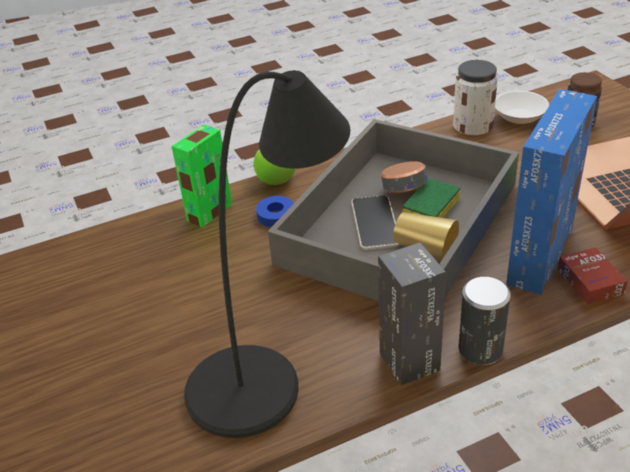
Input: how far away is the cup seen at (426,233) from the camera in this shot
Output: About 129 cm.
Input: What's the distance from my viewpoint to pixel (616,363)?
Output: About 228 cm.
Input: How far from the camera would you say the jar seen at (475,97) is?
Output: About 157 cm.
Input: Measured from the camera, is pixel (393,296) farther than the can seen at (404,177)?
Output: No.
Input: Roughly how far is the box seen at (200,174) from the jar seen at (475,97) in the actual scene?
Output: About 58 cm.
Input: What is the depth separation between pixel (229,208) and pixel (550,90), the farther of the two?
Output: About 27 cm.
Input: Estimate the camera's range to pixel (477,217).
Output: About 131 cm.
